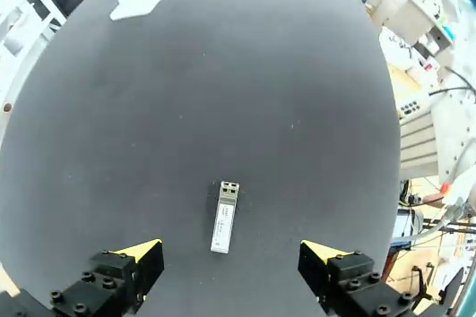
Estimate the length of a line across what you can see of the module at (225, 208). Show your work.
Physical size ≈ 5.6 cm
Opposite edges: (218, 252), (230, 182)
Size in pixels = sqrt((230 - 218)^2 + (252 - 182)^2) = 71 px
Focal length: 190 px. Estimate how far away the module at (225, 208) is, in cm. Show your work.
Distance from the camera = focal length * physical size / size in pixels = 190 * 5.6 / 71 = 15.0 cm
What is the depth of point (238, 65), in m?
0.169
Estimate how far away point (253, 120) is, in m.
0.161
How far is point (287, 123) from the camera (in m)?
0.161
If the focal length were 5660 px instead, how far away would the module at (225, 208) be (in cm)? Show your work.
Distance from the camera = focal length * physical size / size in pixels = 5660 * 5.6 / 71 = 446.4 cm
